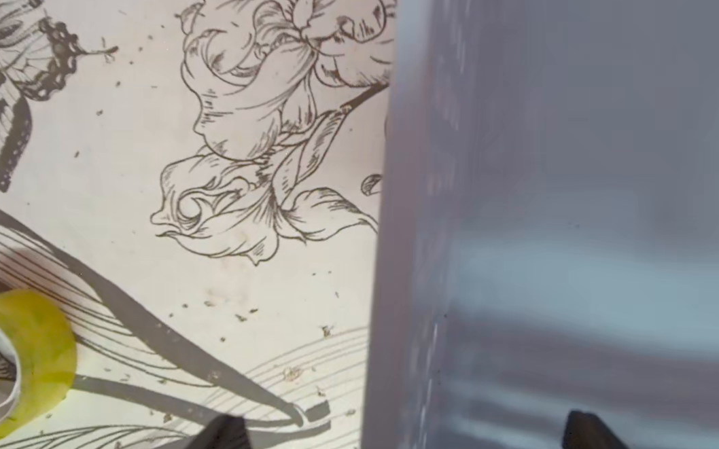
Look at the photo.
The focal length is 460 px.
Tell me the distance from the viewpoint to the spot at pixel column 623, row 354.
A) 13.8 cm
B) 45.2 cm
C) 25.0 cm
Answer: A) 13.8 cm
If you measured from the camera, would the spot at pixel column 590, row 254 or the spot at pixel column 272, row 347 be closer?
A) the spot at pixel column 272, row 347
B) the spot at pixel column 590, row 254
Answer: B) the spot at pixel column 590, row 254
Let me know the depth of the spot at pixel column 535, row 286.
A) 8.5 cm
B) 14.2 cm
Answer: B) 14.2 cm
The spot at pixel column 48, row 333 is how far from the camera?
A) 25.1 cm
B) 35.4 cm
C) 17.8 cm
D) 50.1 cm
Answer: C) 17.8 cm
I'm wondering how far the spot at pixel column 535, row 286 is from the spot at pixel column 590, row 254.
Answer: 1.9 cm
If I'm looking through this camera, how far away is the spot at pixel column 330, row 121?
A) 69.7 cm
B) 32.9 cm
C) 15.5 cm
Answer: C) 15.5 cm
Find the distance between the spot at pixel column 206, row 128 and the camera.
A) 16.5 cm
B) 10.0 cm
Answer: A) 16.5 cm
